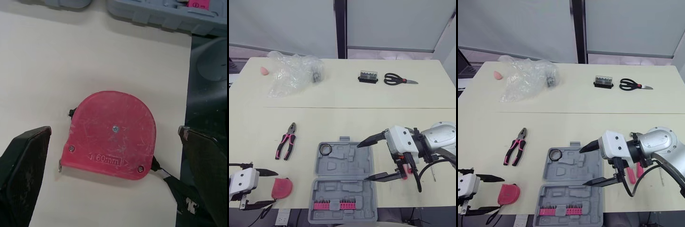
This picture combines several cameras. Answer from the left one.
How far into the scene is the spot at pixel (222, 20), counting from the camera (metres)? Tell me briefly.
0.148 metres from the camera.

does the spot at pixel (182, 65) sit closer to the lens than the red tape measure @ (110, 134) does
No.

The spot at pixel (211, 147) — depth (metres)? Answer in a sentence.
The depth is 0.076 metres.

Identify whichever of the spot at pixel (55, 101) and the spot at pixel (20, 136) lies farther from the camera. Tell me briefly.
The spot at pixel (55, 101).

